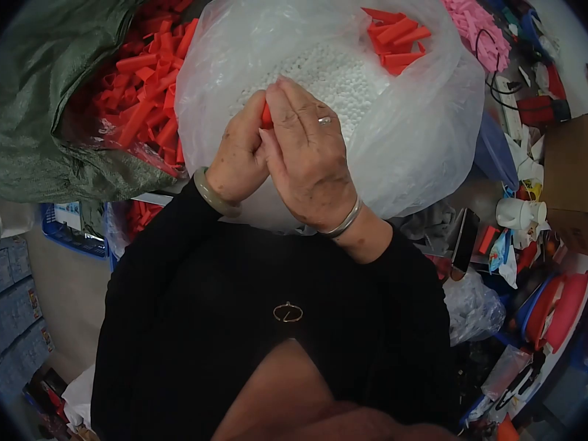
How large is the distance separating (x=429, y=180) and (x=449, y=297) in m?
0.62

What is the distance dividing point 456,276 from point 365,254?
1.799 feet

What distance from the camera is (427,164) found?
28.9cm

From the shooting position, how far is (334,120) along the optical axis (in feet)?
0.65

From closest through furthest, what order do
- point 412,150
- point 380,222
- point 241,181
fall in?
point 241,181
point 380,222
point 412,150

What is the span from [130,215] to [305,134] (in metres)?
0.91

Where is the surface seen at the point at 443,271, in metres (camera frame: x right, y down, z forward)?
(0.494, 0.170, 0.612)

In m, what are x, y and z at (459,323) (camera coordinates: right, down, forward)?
(0.676, 0.421, 0.665)

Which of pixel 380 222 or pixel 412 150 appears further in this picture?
pixel 412 150

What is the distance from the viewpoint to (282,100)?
17.2cm

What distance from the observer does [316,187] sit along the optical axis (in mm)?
189

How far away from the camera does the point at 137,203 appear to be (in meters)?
0.78

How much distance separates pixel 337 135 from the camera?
7.65 inches

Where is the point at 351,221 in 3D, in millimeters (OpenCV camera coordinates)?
(59, 1, 228)

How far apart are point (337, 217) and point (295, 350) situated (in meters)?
0.13

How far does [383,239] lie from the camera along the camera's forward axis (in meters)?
0.24

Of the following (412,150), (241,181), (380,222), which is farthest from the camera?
(412,150)

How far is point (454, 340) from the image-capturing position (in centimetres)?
63.4

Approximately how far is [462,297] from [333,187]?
839 millimetres

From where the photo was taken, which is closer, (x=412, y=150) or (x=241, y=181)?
(x=241, y=181)

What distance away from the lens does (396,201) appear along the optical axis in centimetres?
31.5

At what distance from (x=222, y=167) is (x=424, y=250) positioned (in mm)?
455
